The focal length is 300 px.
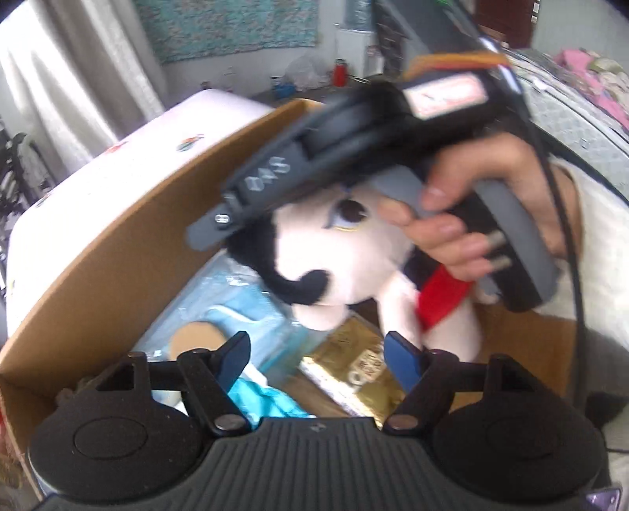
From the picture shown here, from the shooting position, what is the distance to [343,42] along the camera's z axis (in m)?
1.477

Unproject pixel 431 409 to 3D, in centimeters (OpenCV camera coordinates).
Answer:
(2.9, 3.6, 6.1)

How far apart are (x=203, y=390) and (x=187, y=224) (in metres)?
0.181

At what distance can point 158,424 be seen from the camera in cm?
5.1

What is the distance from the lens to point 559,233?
0.118m

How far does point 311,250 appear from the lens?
18.2cm

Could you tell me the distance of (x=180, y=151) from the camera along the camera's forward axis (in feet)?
1.462

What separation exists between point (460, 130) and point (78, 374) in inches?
12.27

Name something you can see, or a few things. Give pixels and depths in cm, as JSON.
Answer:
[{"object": "gold packet", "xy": [354, 370], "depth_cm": 17.7}, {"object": "plush toy", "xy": [342, 252], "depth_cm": 17.9}, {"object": "blue plastic-wrapped face masks", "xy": [252, 311], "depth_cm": 22.3}, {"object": "cardboard box", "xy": [118, 252], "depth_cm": 17.5}]

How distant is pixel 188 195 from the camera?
0.684ft

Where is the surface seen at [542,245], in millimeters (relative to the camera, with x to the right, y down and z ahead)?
(127, -10, 128)

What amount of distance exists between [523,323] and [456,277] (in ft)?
0.432

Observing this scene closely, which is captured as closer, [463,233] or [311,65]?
[463,233]

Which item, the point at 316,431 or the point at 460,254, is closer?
the point at 316,431

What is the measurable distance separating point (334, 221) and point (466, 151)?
8.9 centimetres

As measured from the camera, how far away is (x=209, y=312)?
0.753 ft

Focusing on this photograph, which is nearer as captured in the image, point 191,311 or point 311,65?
point 191,311

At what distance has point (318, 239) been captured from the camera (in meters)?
0.180
